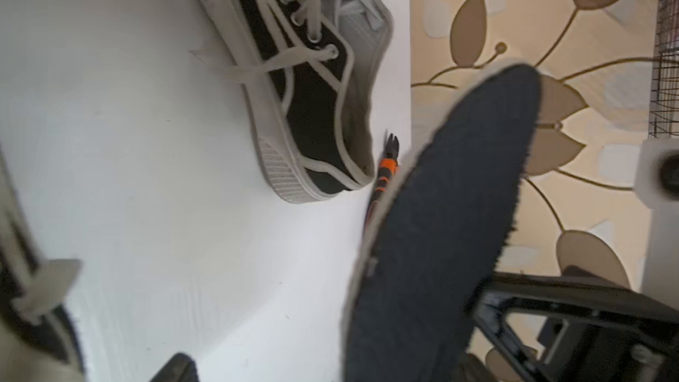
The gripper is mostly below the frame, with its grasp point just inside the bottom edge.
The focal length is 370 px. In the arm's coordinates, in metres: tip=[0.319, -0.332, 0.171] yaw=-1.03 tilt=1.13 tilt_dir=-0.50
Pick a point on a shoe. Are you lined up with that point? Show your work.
Shoe: at (303, 21)
Going straight down, the gripper lands at: (45, 287)
Error right in the picture ≈ 0.111 m
Error up in the picture ≈ 0.136 m
Picture right, in the arm's axes = (cos(yaw), sin(yaw)) = (cos(-1.03), sin(-1.03)) = (0.515, -0.857)
Picture up, in the arm's axes = (-sin(yaw), cos(yaw)) = (0.857, 0.515)
Move = error right × picture right + error up × picture up = 0.111 × (0.515, -0.857) + 0.136 × (0.857, 0.515) = (0.174, -0.025) m
New position = tip + move = (0.319, -0.332) + (0.174, -0.025) = (0.493, -0.357) m
Distance to move = √(0.174² + (-0.025)²) = 0.176 m
Lined up (within 0.02 m)? 0.176 ≥ 0.02, so no
